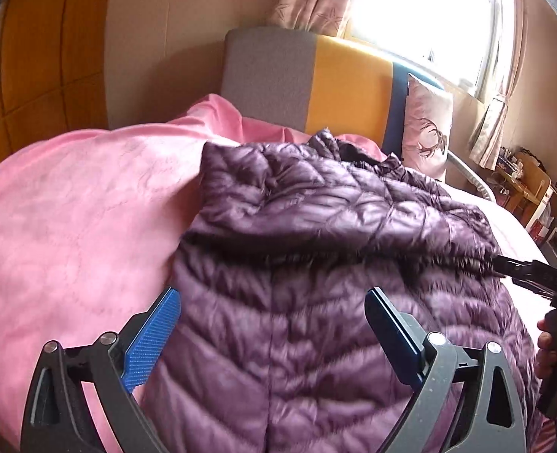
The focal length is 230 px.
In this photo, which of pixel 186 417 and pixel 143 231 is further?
pixel 143 231

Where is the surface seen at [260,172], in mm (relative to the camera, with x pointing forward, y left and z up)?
(256, 19, 60)

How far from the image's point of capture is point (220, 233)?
0.650 feet

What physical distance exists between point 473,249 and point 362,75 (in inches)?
35.31

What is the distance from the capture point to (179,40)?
82.8 centimetres

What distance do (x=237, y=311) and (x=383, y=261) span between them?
0.483ft

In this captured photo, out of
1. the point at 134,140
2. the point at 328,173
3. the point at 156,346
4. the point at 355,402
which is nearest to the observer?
the point at 156,346

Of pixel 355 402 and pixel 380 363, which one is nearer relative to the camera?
pixel 355 402

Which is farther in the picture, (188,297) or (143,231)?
(143,231)

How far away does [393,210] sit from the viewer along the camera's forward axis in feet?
0.781

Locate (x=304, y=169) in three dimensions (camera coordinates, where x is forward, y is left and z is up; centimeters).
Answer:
(26.2, -2.9, 6.5)

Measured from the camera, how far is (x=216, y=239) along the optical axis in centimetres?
19.8

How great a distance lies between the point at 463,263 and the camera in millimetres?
231

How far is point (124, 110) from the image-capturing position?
100.8 centimetres

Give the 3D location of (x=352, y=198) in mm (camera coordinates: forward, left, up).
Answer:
(240, -78, 29)

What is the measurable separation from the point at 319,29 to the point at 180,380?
4.085ft

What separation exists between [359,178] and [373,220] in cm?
8.8

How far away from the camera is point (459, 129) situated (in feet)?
3.810

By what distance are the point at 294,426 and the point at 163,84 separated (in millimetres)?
1357

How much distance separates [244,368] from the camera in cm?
13.2

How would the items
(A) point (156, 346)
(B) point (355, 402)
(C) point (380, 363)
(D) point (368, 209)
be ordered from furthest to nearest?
1. (D) point (368, 209)
2. (C) point (380, 363)
3. (B) point (355, 402)
4. (A) point (156, 346)

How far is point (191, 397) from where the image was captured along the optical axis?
0.352ft

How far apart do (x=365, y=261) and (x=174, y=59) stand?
1265 millimetres
